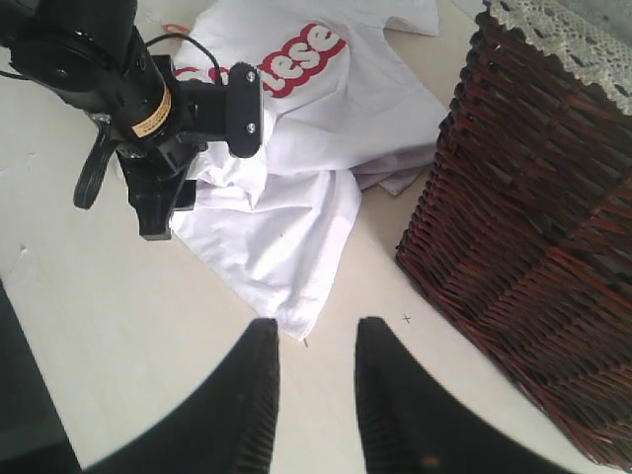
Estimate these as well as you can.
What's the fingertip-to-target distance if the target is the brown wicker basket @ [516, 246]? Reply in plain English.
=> The distance separating the brown wicker basket from the fingertips is 10.5 in.
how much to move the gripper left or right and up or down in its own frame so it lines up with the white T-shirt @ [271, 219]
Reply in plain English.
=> In the gripper frame, pointing the fingers straight at the white T-shirt @ [271, 219] calls for a shift of 1.7 in to the left and 4.5 in down.
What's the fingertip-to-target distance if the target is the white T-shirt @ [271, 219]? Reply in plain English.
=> The distance separating the white T-shirt from the fingertips is 16.4 in.
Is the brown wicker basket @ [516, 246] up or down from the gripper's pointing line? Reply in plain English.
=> To aim directly at the brown wicker basket @ [516, 246], the end effector must shift, in its own frame, down.
